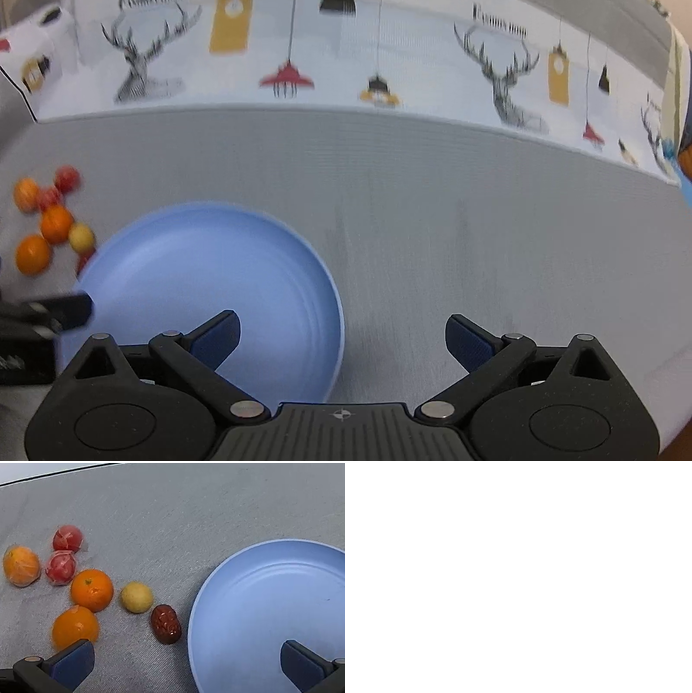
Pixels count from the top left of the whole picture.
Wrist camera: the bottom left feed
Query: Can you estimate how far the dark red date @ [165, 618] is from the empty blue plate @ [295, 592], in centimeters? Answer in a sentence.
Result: The empty blue plate @ [295, 592] and the dark red date @ [165, 618] are 12.1 centimeters apart.
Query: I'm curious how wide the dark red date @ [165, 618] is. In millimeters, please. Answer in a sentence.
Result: Measured across, the dark red date @ [165, 618] comes to 23 millimeters.
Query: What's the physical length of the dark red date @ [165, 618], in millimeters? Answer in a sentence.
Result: Judging from the image, the dark red date @ [165, 618] is about 34 millimeters long.
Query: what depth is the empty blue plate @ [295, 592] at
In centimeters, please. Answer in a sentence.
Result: Seen from the camera, the empty blue plate @ [295, 592] lies at a depth of 25.5 centimeters.
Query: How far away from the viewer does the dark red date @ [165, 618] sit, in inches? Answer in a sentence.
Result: Looking through the camera, the dark red date @ [165, 618] is about 9.0 inches away.
